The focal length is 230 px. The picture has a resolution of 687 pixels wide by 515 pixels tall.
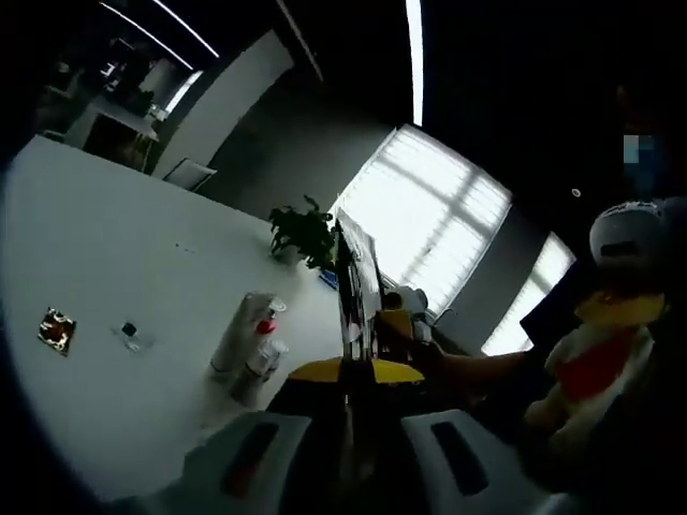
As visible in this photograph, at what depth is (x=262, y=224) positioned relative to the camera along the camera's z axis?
153.1 cm

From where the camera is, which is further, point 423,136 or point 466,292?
point 423,136

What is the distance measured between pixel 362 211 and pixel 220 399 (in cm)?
255.9

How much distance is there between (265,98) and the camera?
303.0 centimetres

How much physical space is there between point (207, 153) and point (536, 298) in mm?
4594

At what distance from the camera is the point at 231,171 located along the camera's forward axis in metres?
3.018

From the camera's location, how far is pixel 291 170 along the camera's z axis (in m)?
2.829

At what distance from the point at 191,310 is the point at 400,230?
2410 mm

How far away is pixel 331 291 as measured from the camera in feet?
4.103

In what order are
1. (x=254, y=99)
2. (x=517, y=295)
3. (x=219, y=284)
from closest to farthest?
(x=219, y=284) → (x=517, y=295) → (x=254, y=99)

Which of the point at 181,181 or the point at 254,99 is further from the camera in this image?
the point at 254,99

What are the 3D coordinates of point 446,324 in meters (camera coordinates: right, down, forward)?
(1.097, 0.756, 2.291)

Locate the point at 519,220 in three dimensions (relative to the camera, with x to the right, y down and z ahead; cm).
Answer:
(207.9, -44.4, 215.4)

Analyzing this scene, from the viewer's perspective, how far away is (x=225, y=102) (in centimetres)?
201.7

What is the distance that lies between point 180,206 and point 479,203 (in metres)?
2.819

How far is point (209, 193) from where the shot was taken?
307.7 cm

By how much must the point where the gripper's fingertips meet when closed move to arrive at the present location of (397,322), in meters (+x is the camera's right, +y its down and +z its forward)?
(0.044, 0.004, 0.055)

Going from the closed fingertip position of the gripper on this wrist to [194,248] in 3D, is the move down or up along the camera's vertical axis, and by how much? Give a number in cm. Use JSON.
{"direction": "up", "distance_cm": 7.7}

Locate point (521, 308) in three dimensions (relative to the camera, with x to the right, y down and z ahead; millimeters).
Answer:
(2079, 618, 2083)

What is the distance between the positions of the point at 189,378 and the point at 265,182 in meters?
3.038

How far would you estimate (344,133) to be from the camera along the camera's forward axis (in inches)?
107.72

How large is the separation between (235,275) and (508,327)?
9.197ft

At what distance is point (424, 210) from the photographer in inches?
98.82

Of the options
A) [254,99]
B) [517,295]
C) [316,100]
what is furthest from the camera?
[316,100]

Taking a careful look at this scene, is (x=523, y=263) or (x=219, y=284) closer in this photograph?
(x=219, y=284)

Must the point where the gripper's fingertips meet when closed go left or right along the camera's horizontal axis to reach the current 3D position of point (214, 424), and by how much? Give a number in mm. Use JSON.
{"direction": "left", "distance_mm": 185}

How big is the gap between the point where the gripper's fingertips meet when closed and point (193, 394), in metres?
0.291
